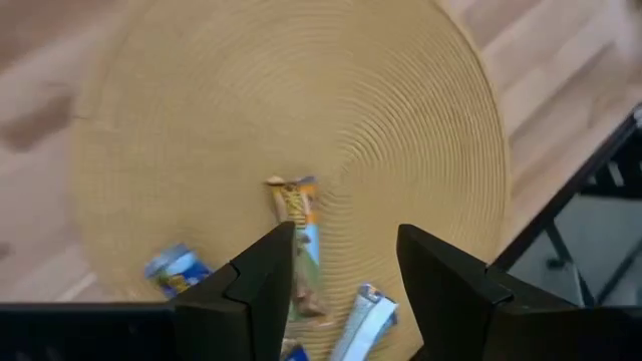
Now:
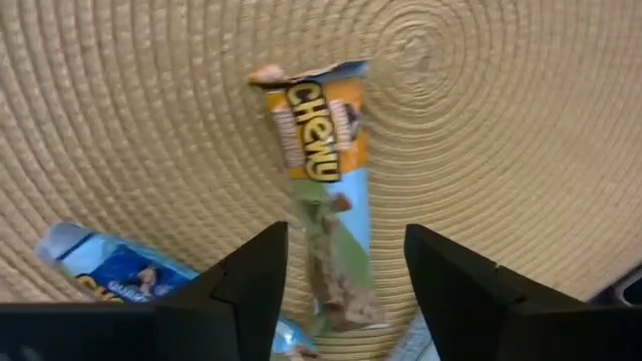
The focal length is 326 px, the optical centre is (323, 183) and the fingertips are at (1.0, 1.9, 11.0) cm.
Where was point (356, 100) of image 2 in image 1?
[312, 192]
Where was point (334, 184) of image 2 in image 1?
[303, 229]
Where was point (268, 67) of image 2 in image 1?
[273, 176]
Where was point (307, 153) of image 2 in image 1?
[289, 215]
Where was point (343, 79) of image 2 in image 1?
[307, 183]
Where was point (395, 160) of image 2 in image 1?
[330, 223]
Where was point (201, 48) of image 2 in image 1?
[244, 166]
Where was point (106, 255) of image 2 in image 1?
[193, 262]
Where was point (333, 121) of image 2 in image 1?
[303, 201]
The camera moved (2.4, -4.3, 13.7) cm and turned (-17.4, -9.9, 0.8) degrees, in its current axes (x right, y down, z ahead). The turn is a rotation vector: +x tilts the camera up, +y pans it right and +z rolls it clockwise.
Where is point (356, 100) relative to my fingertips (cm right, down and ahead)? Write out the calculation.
Match in image 1: (312, 192)
Lens distortion: small
Without the rotation = (312, 192) rotated by (17.4, 9.9, -0.8) degrees = (369, 90)
Disparity in x = 369 - 356 = 13 px
Pixels from centre = 369 - 323 = 46 px
Depth = (focal length * move right - pixels from centre * move ahead) / disparity = (326 * 2.4 - 46 * 13.7) / 13 = (782.4 - 630.2) / 13 = 152.2 / 13 = 11.7 cm
Right of the camera = (x - centre x) * depth / focal length = (356 - 323) * 11.7 / 326 = 1.2 cm
Down from the camera = (y - centre y) * depth / focal length = (100 - 183) * 11.7 / 326 = -3.0 cm
From the fingertips = (right, down, depth) - fingertips = (1.2, -3.0, 11.7) - (1.0, 1.9, 11.0) = (0.2, -4.9, 0.7) cm
Is that point where the fingertips would close? no
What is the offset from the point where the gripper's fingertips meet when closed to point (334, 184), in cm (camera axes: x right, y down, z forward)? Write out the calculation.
Match in image 1: (303, 229)
Lens distortion: small
Without the rotation = (303, 229) rotated by (17.4, 9.9, -0.8) degrees = (360, 129)
Disparity in y = 129 - 184 = -55 px
Pixels from centre = 129 - 183 = -54 px
Depth = (focal length * move down - pixels from centre * move ahead) / disparity = (326 * (-4.3) - (-54) * 13.7) / (-55) = (-1401.8 - (-739.8)) / (-55) = -662 / (-55) = 12.0 cm
Right of the camera = (x - centre x) * depth / focal length = (334 - 323) * 12.0 / 326 = 0.4 cm
Down from the camera = (y - centre y) * depth / focal length = (184 - 183) * 12.0 / 326 = 0.0 cm
From the fingertips = (right, down, depth) - fingertips = (0.4, 0.0, 12.0) - (1.0, 1.9, 11.0) = (-0.6, -1.9, 1.0) cm
Is that point where the fingertips would close? no
